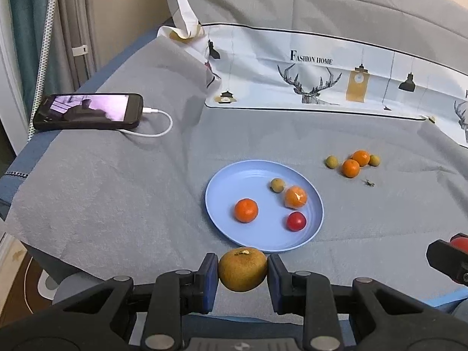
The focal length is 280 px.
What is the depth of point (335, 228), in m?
0.468
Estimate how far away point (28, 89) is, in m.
0.714
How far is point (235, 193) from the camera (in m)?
0.484
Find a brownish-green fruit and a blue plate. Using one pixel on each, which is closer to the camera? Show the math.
Brownish-green fruit: at (242, 269), depth: about 12.7 cm
Blue plate: at (222, 189), depth: about 48.2 cm
Depths: 12.7 < 48.2
Closer to the camera: brownish-green fruit
